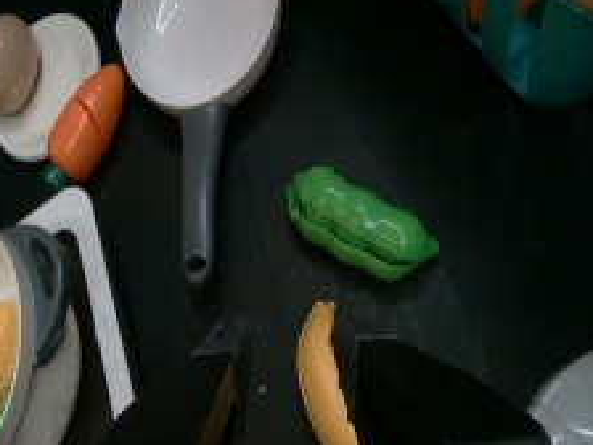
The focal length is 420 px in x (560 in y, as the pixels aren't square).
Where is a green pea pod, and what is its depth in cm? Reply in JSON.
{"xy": [377, 237], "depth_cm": 22.9}
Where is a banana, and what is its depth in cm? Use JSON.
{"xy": [319, 372], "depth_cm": 22.1}
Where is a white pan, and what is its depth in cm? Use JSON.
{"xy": [197, 25], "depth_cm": 30.7}
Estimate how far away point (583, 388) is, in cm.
20.6
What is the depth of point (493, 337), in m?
0.225
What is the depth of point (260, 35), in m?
0.290
